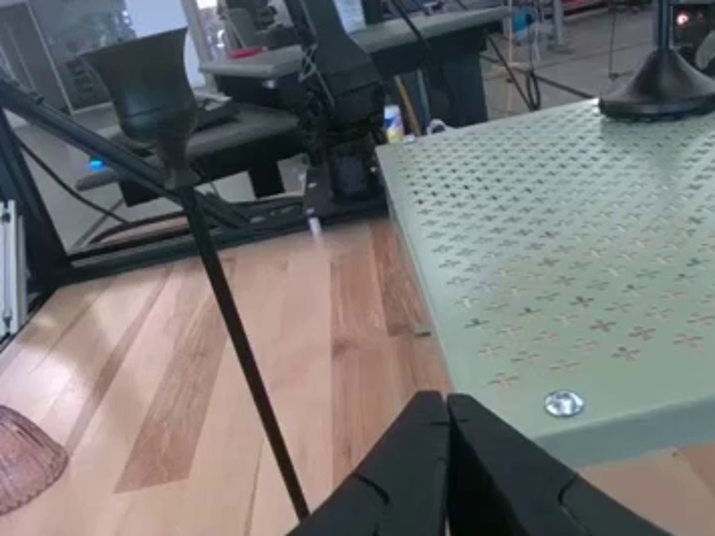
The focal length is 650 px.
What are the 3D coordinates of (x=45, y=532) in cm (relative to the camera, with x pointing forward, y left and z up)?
(36.4, 17.5, -14.9)

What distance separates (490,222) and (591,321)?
91 mm

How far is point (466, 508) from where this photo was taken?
0.273ft

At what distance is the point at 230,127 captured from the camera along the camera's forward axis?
1.130 metres

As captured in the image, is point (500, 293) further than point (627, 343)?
Yes

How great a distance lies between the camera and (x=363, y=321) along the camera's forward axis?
51.4 centimetres

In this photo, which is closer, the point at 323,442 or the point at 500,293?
the point at 500,293

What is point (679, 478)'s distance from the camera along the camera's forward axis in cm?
29.5

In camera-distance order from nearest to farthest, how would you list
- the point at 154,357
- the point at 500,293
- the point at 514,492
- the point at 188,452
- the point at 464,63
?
the point at 514,492, the point at 500,293, the point at 188,452, the point at 154,357, the point at 464,63

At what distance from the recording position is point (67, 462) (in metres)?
0.424

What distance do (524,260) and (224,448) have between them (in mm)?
252

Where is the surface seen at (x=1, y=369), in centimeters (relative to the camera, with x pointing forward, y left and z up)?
(58.4, 31.3, -9.0)

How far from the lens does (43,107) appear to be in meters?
0.711

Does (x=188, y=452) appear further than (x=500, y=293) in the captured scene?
Yes

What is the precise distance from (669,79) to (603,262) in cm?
19.4

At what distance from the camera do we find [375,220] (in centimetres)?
72.2

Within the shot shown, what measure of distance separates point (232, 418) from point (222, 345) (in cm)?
11.1

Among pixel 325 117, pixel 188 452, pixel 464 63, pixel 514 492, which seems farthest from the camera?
pixel 464 63

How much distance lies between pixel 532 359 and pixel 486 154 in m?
0.207

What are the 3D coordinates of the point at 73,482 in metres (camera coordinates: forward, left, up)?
(0.403, 0.175, -0.133)

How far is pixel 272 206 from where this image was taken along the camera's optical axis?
79.6 cm

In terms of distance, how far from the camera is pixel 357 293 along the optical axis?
56.4 centimetres

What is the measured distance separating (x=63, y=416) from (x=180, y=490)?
0.523 feet
